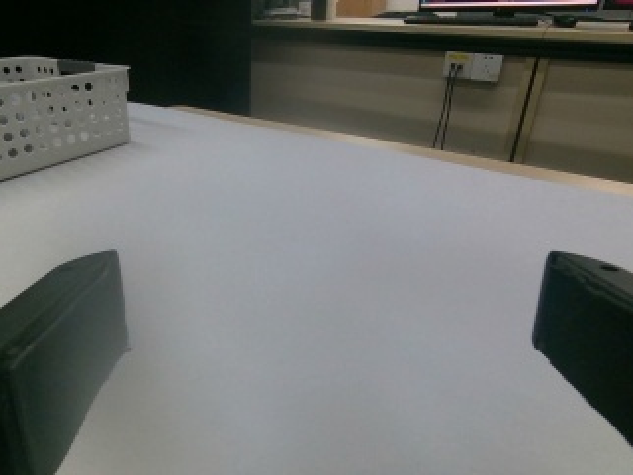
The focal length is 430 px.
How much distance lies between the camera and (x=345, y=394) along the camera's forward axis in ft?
0.63

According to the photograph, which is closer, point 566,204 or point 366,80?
point 566,204

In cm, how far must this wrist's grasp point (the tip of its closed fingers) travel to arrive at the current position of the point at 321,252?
18.1

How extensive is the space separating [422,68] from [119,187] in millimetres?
1269

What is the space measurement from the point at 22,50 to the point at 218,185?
743 millimetres

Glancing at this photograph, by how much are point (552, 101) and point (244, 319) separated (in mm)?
1372

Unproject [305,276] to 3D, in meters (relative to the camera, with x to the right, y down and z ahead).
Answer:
(-0.007, 0.024, 0.271)

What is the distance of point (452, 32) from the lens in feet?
4.33

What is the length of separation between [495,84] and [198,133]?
1.13 meters

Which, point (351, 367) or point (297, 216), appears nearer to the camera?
point (351, 367)

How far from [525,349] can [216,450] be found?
0.16 meters

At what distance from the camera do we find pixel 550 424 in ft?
0.60

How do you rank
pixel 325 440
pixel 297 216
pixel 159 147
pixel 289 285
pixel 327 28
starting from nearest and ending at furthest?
pixel 325 440
pixel 289 285
pixel 297 216
pixel 159 147
pixel 327 28

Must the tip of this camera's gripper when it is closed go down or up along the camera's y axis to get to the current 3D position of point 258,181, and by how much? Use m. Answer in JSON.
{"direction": "up", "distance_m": 0.059}

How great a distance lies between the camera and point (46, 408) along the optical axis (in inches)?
2.32

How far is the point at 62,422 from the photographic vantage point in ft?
0.21

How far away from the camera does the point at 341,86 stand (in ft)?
5.20

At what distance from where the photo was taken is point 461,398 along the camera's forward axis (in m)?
0.19

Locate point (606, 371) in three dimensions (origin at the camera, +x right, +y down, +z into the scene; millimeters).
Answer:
(51, 23, 78)

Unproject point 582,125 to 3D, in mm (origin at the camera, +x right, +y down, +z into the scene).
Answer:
(771, -326, 1292)

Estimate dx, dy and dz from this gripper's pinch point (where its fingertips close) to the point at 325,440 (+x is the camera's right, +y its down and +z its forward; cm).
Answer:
(0.2, 7.5, 6.0)

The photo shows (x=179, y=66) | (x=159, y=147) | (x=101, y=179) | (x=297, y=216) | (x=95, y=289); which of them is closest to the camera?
(x=95, y=289)

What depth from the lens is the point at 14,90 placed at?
364 mm

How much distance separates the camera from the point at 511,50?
4.232 feet

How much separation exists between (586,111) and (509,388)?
1344 mm

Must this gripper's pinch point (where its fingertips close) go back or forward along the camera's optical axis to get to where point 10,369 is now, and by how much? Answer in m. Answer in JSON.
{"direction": "back", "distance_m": 0.061}

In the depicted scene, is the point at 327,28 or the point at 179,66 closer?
the point at 179,66
